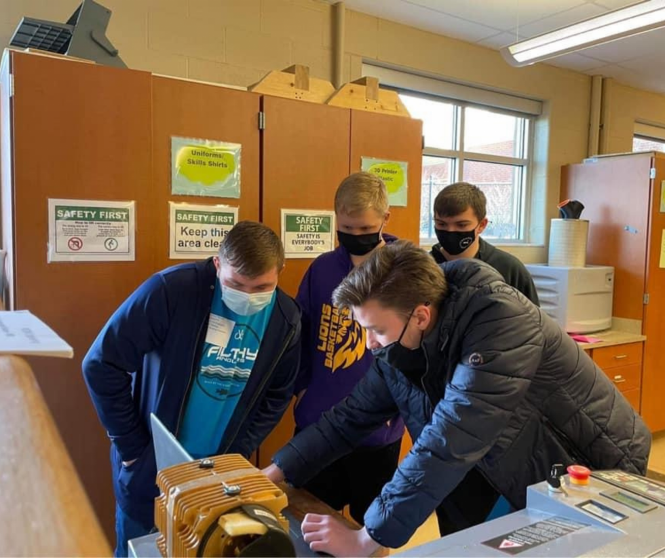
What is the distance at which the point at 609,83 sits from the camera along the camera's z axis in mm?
4484

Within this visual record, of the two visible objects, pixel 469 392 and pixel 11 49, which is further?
pixel 11 49

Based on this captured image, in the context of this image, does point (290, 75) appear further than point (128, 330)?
Yes

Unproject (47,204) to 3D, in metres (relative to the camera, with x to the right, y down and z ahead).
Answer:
(-0.90, -0.23, 1.74)

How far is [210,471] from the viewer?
2.09 ft

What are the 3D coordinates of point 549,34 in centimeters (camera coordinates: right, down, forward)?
(99, -111, 252)

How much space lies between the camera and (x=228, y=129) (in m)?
2.09

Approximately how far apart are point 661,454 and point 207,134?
3.73m

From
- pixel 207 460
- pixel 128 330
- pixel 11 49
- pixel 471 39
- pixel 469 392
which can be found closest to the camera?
pixel 207 460

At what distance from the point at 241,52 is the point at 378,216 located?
1.65 metres

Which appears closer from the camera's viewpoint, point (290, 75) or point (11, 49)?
point (11, 49)

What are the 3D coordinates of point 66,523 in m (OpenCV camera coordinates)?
(-0.16, 0.14, 0.33)

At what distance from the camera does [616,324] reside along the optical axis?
403 centimetres

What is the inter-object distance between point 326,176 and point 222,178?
1.51 ft

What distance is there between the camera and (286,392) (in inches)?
63.9

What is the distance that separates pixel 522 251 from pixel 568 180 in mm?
686

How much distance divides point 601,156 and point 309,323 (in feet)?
10.7

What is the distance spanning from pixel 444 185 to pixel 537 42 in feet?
4.70

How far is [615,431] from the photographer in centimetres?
117

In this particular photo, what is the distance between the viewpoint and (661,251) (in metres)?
3.89

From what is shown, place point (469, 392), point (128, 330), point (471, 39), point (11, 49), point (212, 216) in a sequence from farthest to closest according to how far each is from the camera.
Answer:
point (471, 39)
point (212, 216)
point (11, 49)
point (128, 330)
point (469, 392)

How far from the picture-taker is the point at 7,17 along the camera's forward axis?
228 centimetres

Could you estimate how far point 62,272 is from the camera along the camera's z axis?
178 cm
